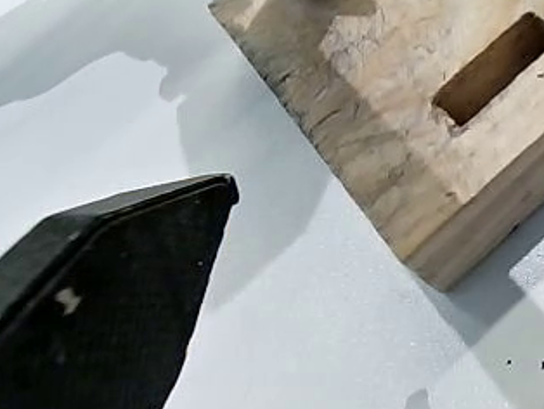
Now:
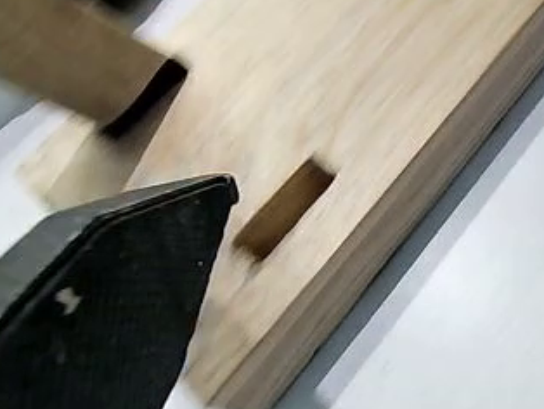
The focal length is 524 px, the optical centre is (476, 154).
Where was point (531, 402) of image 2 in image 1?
out of view
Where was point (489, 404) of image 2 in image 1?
out of view
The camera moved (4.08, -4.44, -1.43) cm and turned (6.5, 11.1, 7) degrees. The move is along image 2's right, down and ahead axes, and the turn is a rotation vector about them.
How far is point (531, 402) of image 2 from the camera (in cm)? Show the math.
In image 1: out of view, so can't triangulate
Depth: about 14.1 cm
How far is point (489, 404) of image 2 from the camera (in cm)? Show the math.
In image 1: out of view, so can't triangulate
Depth: about 14.4 cm
